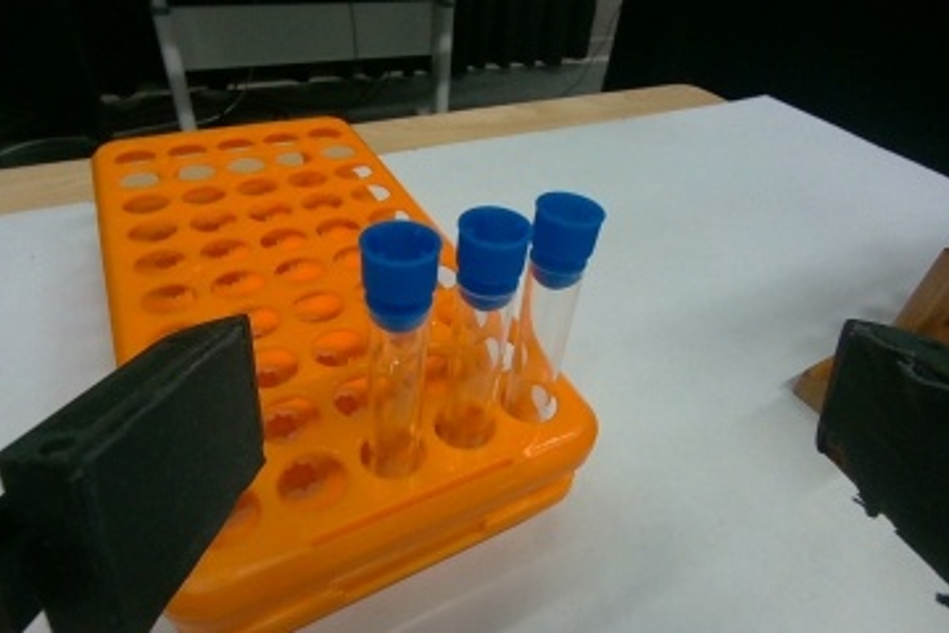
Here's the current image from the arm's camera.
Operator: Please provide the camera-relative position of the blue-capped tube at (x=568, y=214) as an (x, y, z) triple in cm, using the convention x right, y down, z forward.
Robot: (1.9, -2.4, 13.3)
